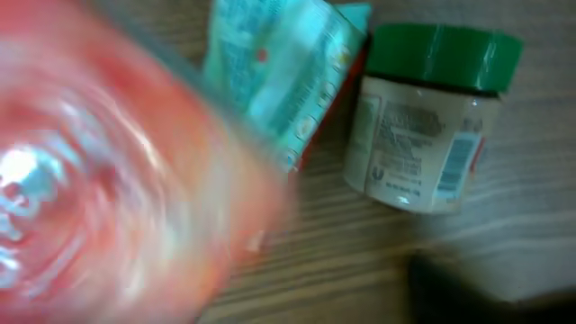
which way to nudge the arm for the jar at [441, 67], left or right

right

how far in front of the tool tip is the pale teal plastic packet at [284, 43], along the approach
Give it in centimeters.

6.6

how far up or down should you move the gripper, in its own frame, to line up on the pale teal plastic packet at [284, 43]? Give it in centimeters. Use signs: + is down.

-6.3

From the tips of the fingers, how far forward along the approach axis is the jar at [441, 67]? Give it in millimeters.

54

